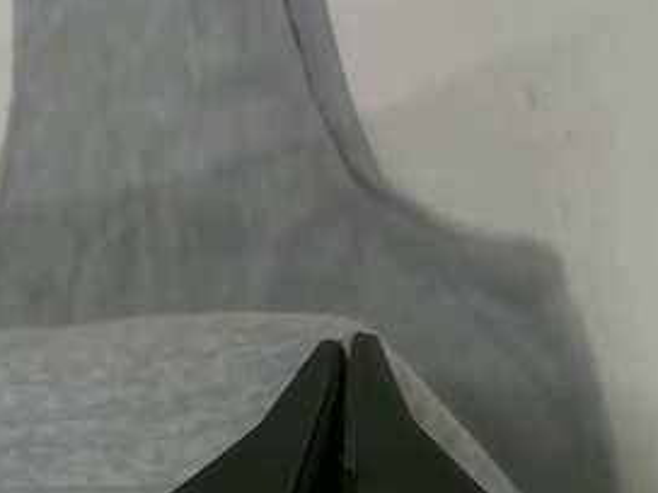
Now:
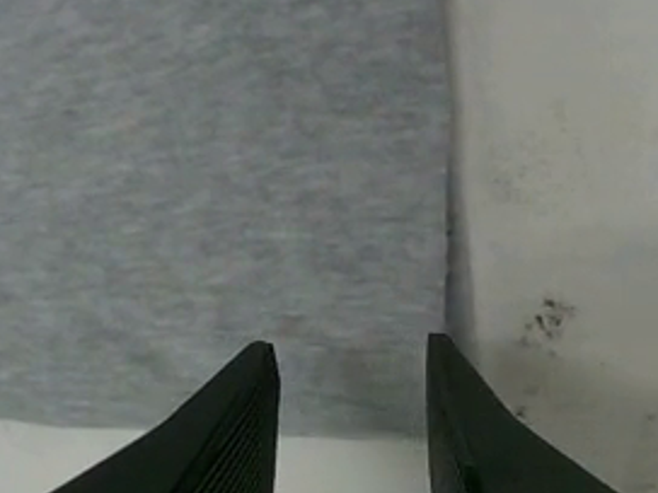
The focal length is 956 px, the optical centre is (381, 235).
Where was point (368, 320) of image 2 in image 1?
out of view
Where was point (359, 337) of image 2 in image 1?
out of view
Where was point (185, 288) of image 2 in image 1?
out of view
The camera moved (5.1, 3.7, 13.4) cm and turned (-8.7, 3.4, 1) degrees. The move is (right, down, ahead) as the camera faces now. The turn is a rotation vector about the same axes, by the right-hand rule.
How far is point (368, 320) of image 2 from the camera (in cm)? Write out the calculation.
Same point in image 1: out of view, so can't triangulate
Depth by eye ≈ 18.7 cm
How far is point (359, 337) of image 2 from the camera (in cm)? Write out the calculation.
Same point in image 1: out of view, so can't triangulate
Depth by eye ≈ 18.8 cm
